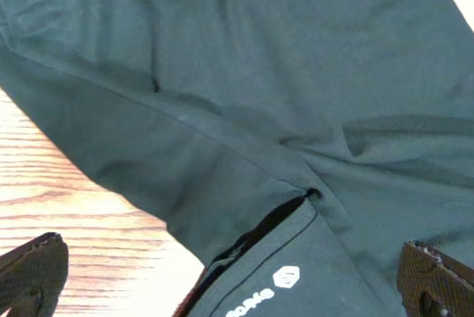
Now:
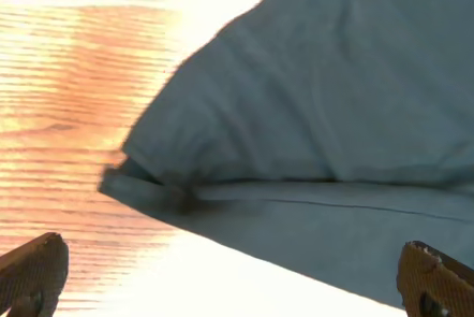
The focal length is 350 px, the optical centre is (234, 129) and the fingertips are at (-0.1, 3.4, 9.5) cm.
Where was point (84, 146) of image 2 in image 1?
[76, 211]
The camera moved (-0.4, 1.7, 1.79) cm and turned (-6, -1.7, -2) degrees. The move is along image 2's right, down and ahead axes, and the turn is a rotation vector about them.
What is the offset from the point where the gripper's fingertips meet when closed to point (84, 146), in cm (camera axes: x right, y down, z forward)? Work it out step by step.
Match in image 1: (76, 211)
Lens distortion: small
With the camera's turn undone = (76, 211) rotated by (6, 1.7, 2) degrees = (89, 167)
Parallax in y = 167 − 146 = 21 px
Pixels from centre = 167 − 129 = 38 px
Depth = (focal length × move down − pixels from centre × move ahead) ÷ parallax = (350 × 1.7 − 38 × 1.79) ÷ 21 = (595 − 68.02) ÷ 21 = 526.98 ÷ 21 = 25.1 cm
Right of the camera = (x − centre x) × depth ÷ focal length = (84 − 234) × 25.1 ÷ 350 = -10.8 cm
Down from the camera = (y − centre y) × depth ÷ focal length = (146 − 129) × 25.1 ÷ 350 = 1.2 cm
Offset = (right, down, depth) − fingertips = (-10.8, 1.2, 25.1) − (-0.1, 3.4, 9.5) = (-10.7, -2.2, 15.6) cm
Between the fingers? no
